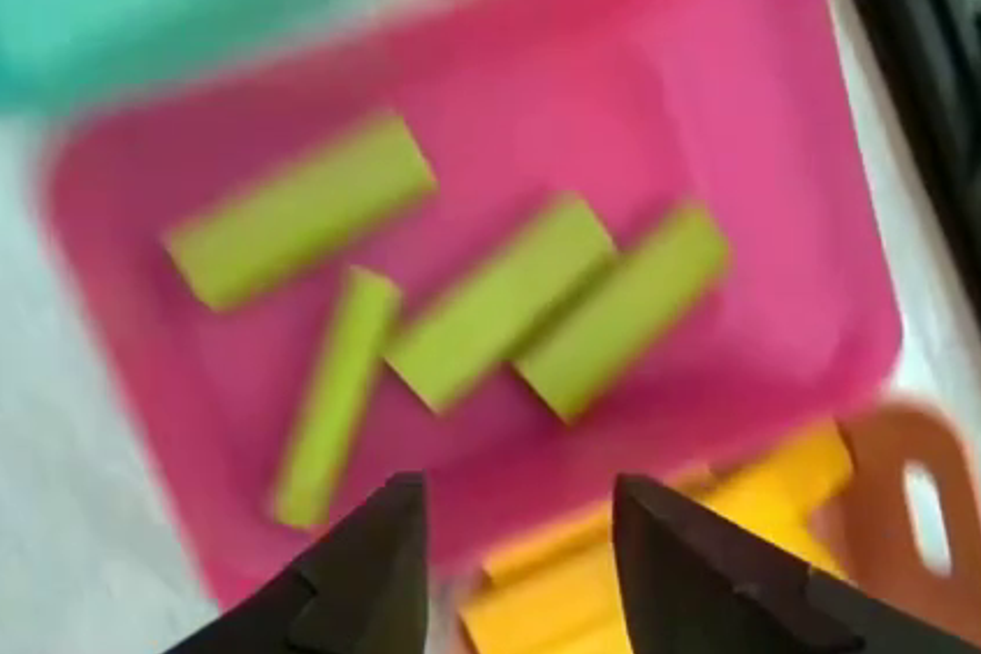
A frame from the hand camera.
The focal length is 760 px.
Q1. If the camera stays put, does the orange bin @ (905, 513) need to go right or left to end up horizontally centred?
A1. left

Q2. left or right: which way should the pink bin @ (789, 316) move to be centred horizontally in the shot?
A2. left

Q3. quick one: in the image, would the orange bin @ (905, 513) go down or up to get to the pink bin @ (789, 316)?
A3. up

